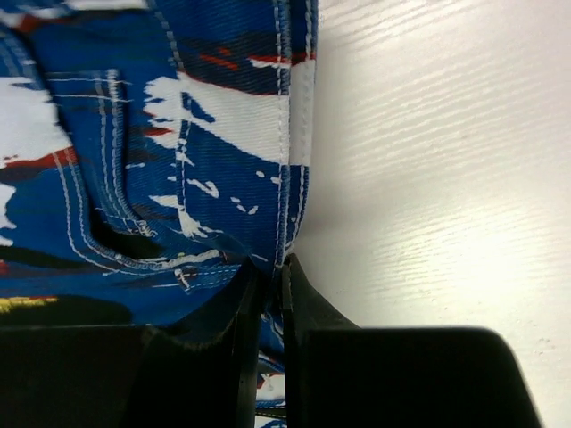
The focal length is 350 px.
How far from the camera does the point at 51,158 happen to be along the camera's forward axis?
0.497 ft

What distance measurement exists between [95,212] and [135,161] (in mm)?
35

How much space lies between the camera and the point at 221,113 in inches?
5.39

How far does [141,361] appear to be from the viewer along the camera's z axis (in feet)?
0.10

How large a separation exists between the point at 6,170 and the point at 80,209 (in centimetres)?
3.3

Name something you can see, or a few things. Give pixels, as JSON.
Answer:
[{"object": "stitched band", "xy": [179, 134]}]

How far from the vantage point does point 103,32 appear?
12.8 centimetres

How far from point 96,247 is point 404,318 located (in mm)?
165

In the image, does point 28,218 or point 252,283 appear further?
point 28,218

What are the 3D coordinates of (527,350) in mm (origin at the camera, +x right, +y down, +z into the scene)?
(133, 75, 193)

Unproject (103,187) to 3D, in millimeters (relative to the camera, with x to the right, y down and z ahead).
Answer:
(-82, -13, 156)

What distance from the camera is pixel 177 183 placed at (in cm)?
15.0

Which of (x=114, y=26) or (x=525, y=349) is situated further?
(x=525, y=349)

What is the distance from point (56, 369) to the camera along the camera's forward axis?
31 mm

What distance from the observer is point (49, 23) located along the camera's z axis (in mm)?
127

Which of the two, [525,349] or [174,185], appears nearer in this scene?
[174,185]

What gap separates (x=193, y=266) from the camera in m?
0.17
